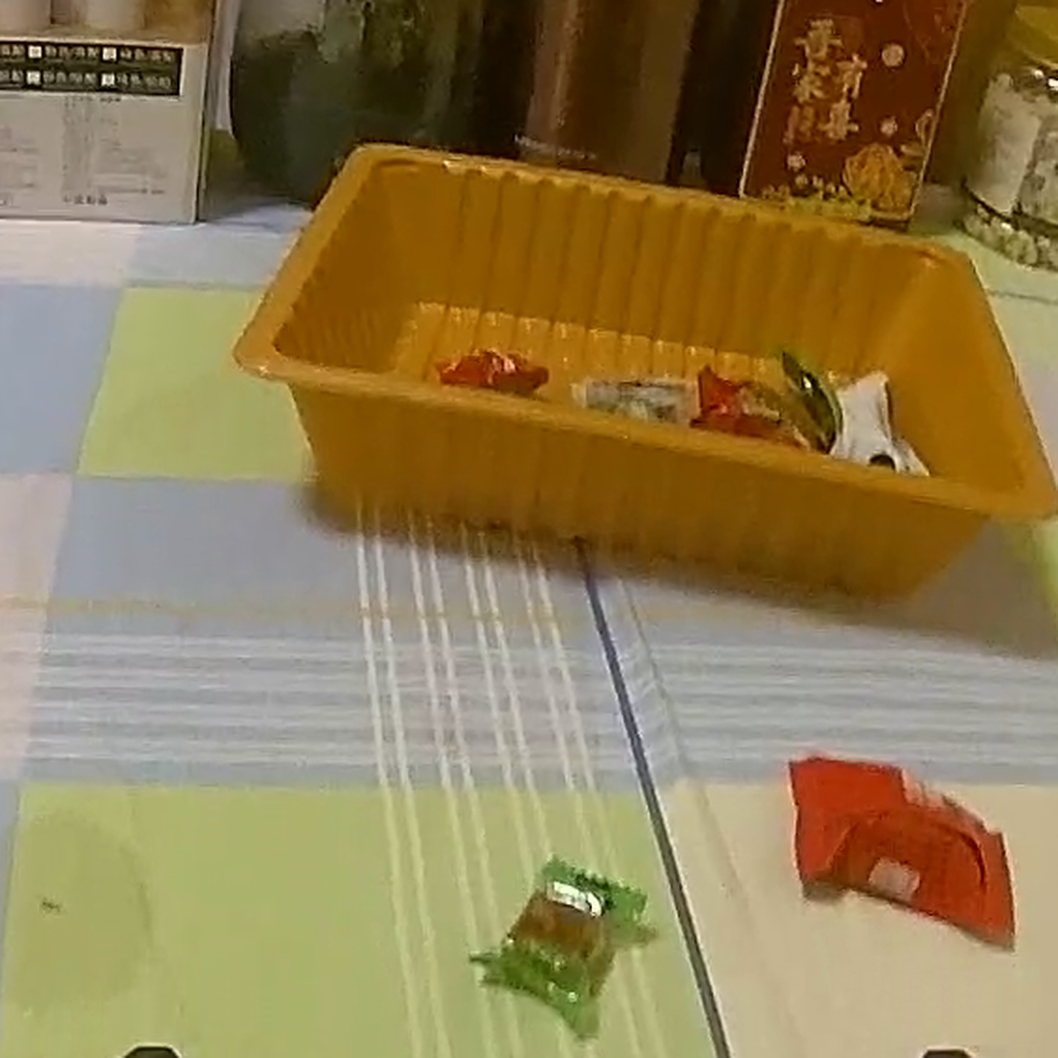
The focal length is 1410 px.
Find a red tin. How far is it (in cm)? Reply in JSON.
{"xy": [854, 83], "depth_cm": 66.9}
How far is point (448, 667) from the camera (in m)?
0.433
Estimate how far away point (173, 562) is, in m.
0.447
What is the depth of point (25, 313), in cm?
54.7
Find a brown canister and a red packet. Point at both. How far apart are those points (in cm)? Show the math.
Brown canister: pixel (617, 23), depth ≈ 62.5 cm
Red packet: pixel (901, 841), depth ≈ 37.8 cm
Gap in the image plane ≈ 38.2 cm
Depth gap = 62.5 - 37.8 = 24.7 cm
Total distance = √(gap in the image plane² + depth gap²) = √(38.2² + 24.7²) = 45.5 cm
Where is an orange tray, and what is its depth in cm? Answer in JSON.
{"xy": [403, 268], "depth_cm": 58.6}
